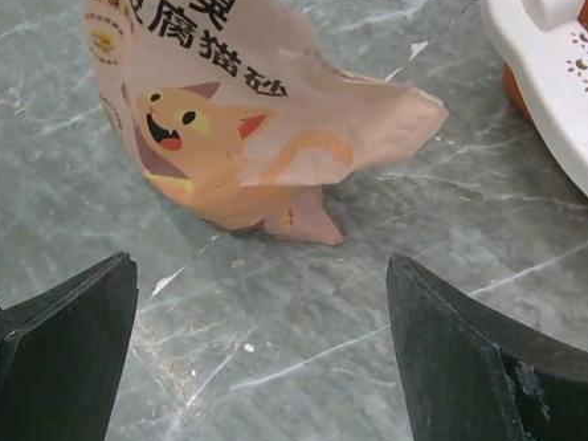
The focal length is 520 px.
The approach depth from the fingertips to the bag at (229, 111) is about 16.9 centimeters.
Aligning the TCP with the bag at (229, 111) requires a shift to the left.
